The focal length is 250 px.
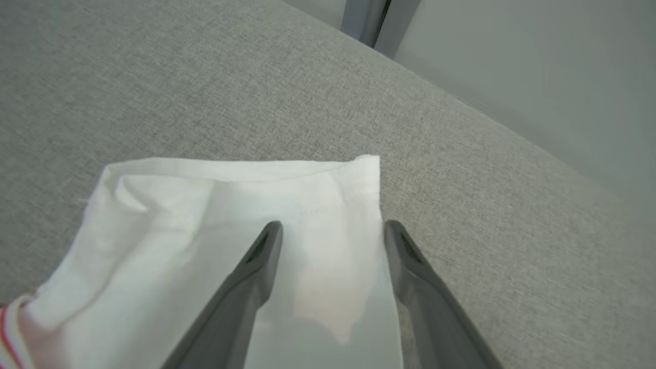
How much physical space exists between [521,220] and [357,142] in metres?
0.090

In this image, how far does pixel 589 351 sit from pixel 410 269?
10.5cm

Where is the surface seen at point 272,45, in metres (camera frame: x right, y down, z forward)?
(-0.031, -0.090, 0.144)

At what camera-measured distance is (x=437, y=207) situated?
120 mm

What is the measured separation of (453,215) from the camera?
12.0cm

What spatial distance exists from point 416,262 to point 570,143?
419 millimetres

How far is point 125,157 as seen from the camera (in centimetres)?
11.1

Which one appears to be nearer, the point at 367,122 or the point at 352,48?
the point at 367,122

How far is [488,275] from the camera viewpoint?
11.2 cm

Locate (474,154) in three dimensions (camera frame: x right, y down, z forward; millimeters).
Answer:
(79, -27, 134)

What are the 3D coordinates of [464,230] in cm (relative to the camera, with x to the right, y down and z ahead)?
(6.4, 1.2, 11.8)

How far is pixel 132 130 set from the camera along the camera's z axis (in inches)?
4.51

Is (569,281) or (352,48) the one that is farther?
(352,48)

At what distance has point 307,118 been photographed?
12.8cm

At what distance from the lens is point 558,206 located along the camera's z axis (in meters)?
0.129

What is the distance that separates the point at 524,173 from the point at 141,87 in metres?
0.201

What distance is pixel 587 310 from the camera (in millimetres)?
112

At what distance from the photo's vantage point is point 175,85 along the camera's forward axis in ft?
0.412

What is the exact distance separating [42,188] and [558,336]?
23.1 cm

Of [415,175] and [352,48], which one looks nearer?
[415,175]

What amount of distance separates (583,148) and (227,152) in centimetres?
46.8
